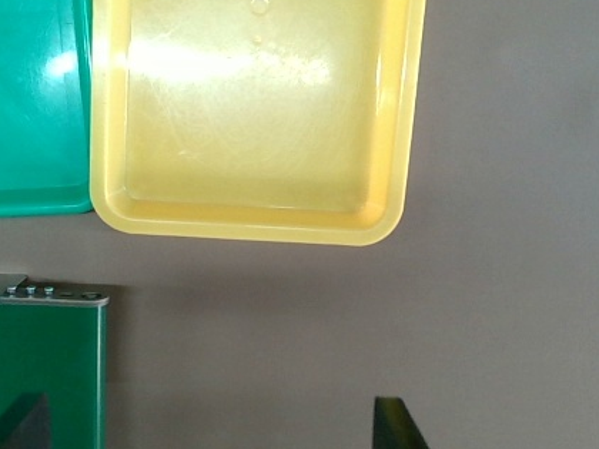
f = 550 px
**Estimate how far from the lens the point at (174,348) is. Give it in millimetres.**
509 millimetres

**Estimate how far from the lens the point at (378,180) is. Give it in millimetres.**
491 millimetres

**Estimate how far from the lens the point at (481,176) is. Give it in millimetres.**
513 millimetres

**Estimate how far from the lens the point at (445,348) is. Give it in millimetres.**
543 millimetres

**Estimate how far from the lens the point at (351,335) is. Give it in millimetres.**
528 millimetres

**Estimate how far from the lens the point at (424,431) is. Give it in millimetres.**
557 millimetres

